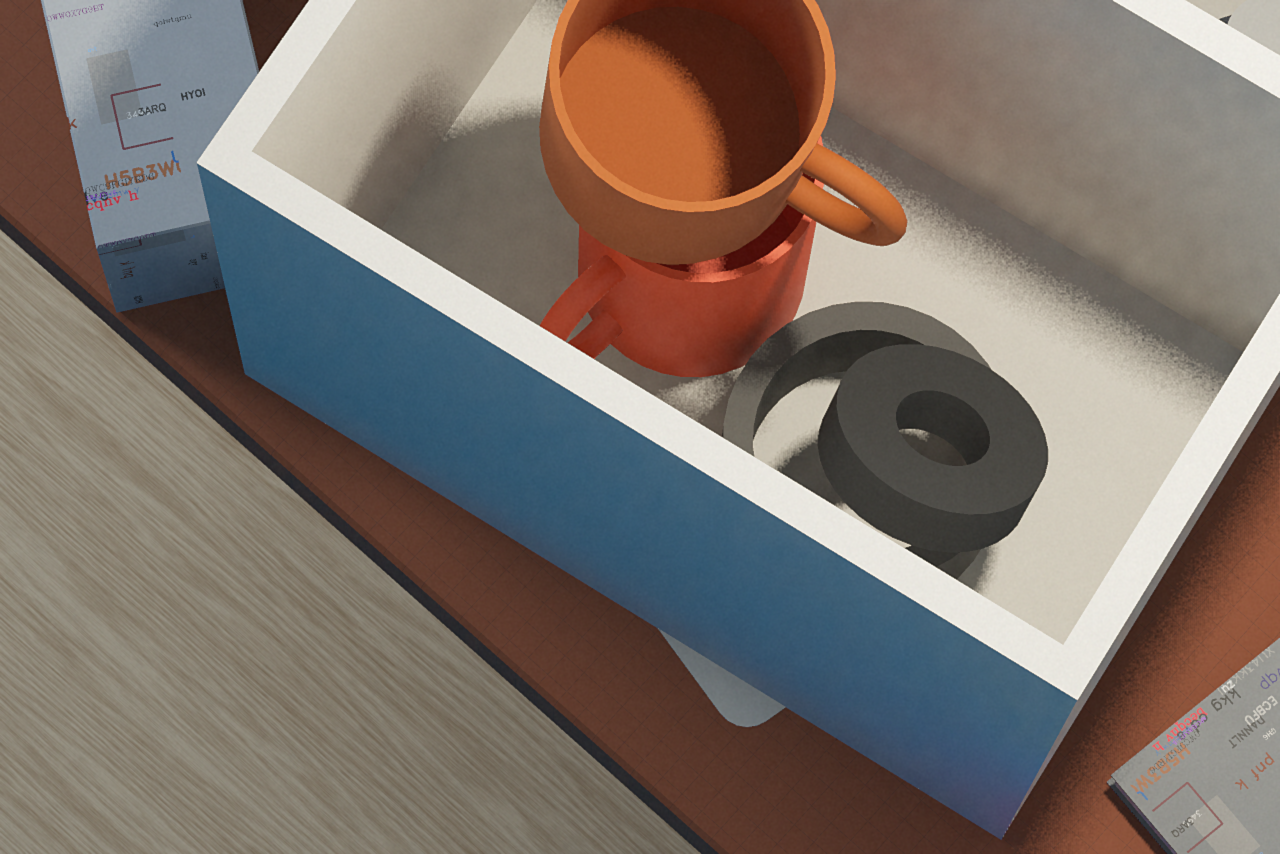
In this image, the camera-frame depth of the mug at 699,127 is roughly 1.42 meters.
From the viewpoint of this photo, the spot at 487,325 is 1.30 meters away.
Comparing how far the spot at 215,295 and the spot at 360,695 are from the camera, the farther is the spot at 360,695.
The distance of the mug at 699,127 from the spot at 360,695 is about 0.95 meters.
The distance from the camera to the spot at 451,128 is 1.54 meters.
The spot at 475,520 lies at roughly 1.51 meters from the camera.
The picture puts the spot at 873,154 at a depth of 1.54 meters.
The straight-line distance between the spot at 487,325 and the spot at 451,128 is 0.26 meters.
